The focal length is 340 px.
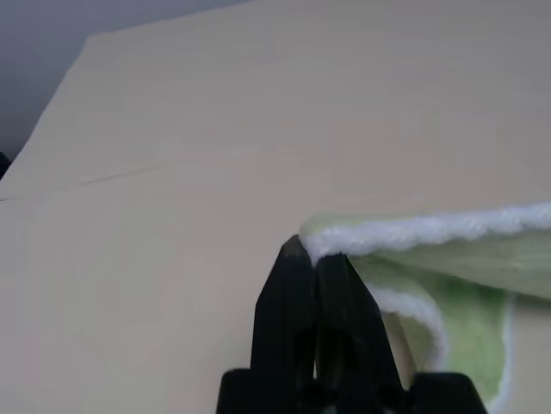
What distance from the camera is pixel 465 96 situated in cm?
45.2

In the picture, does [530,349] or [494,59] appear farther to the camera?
[494,59]

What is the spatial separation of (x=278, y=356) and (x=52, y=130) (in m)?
0.593

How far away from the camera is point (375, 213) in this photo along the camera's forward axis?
0.330 metres

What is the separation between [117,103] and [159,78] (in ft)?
0.297

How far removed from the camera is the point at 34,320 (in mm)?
294

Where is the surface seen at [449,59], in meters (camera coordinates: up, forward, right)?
(0.237, 0.526, 0.272)

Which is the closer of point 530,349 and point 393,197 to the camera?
point 530,349

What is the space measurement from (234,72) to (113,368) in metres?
0.491

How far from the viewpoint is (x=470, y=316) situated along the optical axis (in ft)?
0.691

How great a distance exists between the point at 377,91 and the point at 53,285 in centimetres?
46.1

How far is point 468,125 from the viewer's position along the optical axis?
40.7 cm

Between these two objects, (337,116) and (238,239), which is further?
(337,116)

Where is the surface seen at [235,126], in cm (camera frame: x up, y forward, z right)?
(11.7, 46.6, -5.5)

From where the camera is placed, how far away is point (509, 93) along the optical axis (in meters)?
0.444

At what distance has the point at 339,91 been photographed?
0.498 m

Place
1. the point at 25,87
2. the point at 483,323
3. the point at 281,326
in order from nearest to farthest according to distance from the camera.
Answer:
the point at 281,326 → the point at 483,323 → the point at 25,87

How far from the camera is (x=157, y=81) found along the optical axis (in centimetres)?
60.0

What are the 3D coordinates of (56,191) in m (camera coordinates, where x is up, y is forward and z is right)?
(0.026, 0.418, -0.272)

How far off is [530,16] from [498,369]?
680 millimetres

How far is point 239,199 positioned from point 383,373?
12.14 inches

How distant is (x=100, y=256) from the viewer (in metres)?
0.335

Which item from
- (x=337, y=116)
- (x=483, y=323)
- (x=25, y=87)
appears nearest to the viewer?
(x=483, y=323)
